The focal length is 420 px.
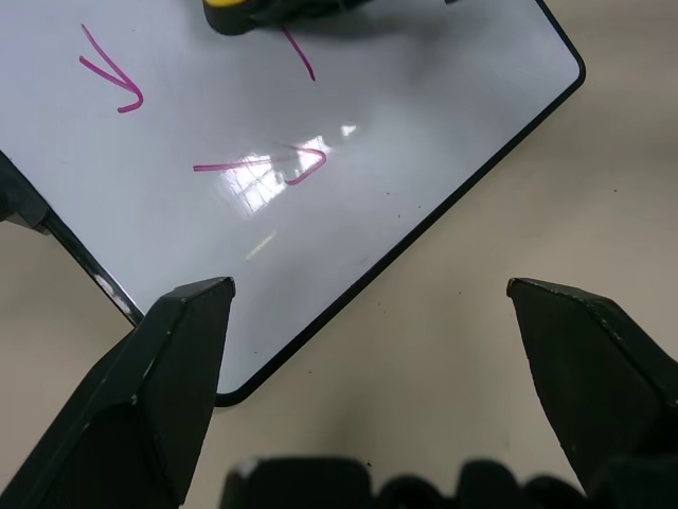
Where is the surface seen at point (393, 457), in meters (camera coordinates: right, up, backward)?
(0.018, -0.068, -0.141)

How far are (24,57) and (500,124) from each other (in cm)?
21.1

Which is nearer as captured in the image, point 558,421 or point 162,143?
point 558,421

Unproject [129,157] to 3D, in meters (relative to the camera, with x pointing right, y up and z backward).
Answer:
(-0.078, 0.037, -0.155)

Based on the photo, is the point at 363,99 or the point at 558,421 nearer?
the point at 558,421

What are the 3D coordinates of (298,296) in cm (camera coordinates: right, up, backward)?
(-1.7, -1.6, -17.0)

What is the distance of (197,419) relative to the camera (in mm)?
76

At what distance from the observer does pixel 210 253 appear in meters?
0.161

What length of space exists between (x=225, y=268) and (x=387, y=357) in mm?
72

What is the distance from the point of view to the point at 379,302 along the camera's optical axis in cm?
18.0

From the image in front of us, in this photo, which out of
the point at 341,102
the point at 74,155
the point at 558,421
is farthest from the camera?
the point at 341,102

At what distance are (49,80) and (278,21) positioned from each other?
0.093 metres

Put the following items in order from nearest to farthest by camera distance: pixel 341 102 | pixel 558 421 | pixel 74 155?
pixel 558 421, pixel 74 155, pixel 341 102

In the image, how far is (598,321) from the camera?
71mm

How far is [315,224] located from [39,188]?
10.0 centimetres

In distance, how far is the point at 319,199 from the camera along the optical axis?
18.0 centimetres

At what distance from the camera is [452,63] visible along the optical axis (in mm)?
216

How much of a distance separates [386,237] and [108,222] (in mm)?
111

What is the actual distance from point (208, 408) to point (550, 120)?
0.780ft

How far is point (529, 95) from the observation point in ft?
0.761

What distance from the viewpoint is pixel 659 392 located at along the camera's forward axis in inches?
2.35

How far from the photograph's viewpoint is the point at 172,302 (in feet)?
0.246
